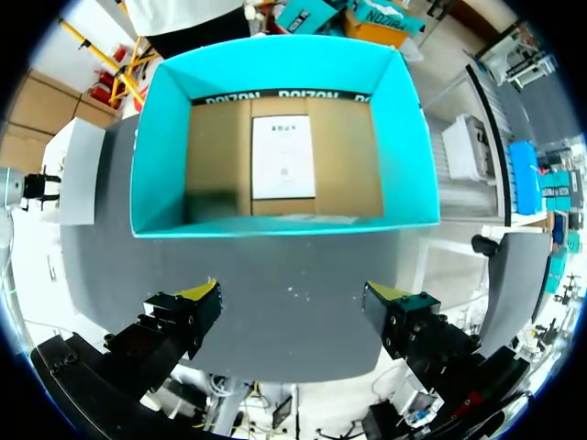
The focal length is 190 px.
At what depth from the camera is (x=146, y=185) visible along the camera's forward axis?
21.9 centimetres

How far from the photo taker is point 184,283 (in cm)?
34.7

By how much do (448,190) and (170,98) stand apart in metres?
0.616

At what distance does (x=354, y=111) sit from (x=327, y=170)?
14.4 centimetres

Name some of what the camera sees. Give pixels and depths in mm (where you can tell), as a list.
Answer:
- teal box (276, 225)
- white paper sheet (282, 156): 344 mm

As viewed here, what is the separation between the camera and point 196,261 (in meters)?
0.347

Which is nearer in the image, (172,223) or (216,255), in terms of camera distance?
(172,223)

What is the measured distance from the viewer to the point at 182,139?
0.319 meters

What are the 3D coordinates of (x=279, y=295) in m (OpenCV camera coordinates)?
(-0.026, 0.150, 0.349)

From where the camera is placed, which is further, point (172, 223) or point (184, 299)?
point (172, 223)

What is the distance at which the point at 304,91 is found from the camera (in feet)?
1.042

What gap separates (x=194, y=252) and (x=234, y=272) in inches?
3.57

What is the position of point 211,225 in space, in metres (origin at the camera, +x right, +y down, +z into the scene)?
(-0.121, 0.012, 0.271)

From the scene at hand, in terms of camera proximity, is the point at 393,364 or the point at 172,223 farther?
the point at 393,364

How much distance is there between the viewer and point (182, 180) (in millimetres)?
328

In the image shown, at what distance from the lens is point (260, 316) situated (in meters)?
0.349

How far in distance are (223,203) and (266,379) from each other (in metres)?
0.429

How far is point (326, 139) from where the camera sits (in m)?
0.342
